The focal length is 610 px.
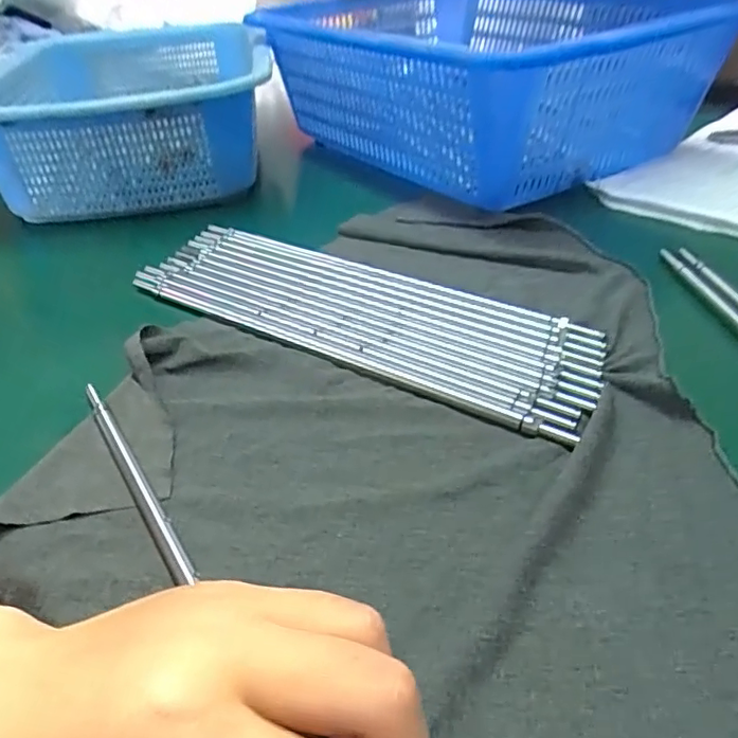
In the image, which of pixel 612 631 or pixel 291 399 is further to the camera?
pixel 291 399

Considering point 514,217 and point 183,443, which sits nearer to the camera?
point 183,443

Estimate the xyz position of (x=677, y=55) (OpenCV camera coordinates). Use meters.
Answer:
(0.195, -0.198, 0.420)

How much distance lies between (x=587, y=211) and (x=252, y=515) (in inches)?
13.58

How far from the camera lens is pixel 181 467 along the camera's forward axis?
0.253 m

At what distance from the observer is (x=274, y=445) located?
263 mm

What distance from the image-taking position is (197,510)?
0.233 metres

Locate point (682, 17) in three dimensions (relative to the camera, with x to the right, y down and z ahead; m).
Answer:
(0.181, -0.202, 0.384)

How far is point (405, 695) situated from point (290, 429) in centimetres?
15.7

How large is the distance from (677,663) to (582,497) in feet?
0.204

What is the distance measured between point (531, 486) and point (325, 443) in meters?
0.087

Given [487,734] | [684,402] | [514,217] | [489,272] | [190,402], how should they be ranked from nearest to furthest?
[487,734] → [684,402] → [190,402] → [489,272] → [514,217]

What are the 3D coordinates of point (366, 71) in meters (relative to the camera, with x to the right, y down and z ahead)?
(-0.003, -0.210, 0.455)

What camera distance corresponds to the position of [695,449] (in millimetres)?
252

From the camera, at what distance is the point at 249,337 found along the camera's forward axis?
0.330m

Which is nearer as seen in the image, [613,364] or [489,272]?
[613,364]

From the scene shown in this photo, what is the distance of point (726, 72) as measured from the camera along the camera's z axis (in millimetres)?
661

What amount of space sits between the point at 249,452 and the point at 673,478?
0.171m

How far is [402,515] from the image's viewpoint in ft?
0.752

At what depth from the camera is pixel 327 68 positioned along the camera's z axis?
19.34 inches

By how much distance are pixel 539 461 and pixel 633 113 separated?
0.323 metres

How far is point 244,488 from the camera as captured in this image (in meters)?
0.242

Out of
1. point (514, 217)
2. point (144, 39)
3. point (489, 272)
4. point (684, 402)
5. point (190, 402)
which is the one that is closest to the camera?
point (684, 402)
